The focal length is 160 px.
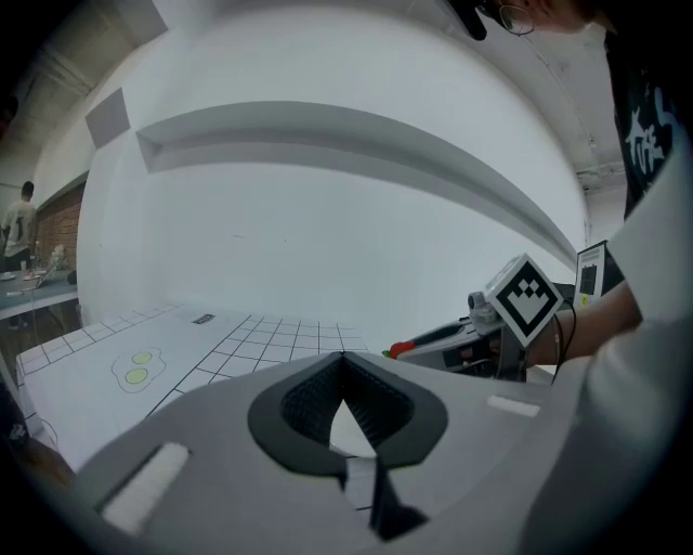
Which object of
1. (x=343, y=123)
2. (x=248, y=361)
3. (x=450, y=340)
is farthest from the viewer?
(x=343, y=123)

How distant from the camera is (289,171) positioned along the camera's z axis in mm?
525

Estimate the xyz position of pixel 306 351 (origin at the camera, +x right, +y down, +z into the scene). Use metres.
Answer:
(-0.097, 0.196, 0.387)

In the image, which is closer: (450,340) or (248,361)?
(450,340)

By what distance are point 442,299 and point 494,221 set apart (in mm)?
557

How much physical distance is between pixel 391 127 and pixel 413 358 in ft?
2.199

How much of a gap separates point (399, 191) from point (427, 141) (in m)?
0.224

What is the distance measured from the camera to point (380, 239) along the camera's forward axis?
0.608 meters

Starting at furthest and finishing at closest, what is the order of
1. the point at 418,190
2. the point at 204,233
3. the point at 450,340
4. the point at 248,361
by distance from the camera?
the point at 418,190 > the point at 204,233 > the point at 248,361 > the point at 450,340

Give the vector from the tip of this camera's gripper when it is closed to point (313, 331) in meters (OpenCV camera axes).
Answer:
(-0.111, 0.130, 0.401)

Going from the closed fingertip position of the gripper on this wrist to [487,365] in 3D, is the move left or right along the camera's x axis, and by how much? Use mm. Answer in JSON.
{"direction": "right", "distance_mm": 146}

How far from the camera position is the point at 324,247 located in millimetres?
580

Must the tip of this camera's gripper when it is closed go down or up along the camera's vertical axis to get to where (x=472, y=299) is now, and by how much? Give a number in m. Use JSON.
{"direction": "up", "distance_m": 0.021}

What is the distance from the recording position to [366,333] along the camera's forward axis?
25.48 inches

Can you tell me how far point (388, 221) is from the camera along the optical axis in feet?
1.981

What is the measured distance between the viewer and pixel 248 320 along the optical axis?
508 millimetres

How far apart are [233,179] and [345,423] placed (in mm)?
779

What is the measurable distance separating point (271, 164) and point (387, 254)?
560 mm

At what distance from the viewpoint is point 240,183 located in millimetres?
501

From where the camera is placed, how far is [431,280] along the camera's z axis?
667mm

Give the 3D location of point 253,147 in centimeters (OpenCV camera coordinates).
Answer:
(-35.2, -49.1, 48.8)

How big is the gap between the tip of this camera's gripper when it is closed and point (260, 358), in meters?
0.325

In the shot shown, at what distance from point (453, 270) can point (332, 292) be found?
561 millimetres

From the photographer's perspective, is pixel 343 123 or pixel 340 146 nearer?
pixel 343 123

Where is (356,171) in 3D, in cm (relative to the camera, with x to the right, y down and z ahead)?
(4.4, -39.4, 56.1)

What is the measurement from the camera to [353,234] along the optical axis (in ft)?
1.936

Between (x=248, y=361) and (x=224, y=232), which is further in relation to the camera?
(x=224, y=232)
